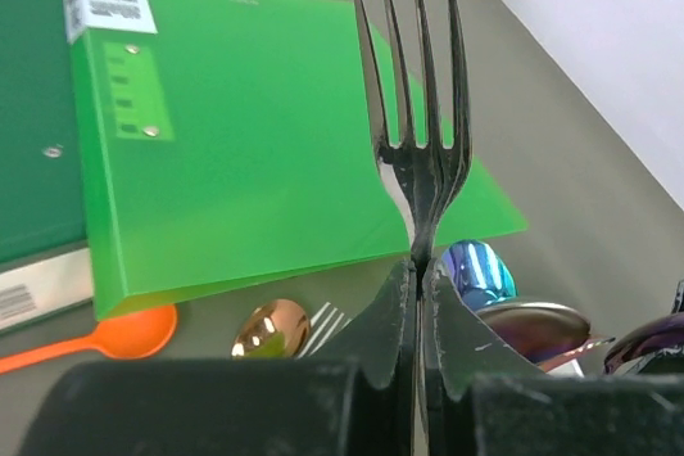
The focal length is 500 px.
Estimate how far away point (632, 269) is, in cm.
47.7
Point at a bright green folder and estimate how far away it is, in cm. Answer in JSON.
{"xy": [229, 170], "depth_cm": 28.3}
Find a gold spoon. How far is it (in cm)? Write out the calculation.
Pixel: (275, 330)
Opposite edges: (241, 328), (309, 328)
Size in the image = 309 - 241 = 68 px
Actual size ~ 4.2 cm
Distance = focal length * actual size / size in the image = 500 * 4.2 / 68 = 30.9 cm
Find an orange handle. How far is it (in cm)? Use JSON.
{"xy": [72, 346], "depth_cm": 27.7}
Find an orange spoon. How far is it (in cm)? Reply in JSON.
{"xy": [135, 335], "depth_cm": 28.6}
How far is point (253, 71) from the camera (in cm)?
36.4
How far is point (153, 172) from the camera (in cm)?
26.2
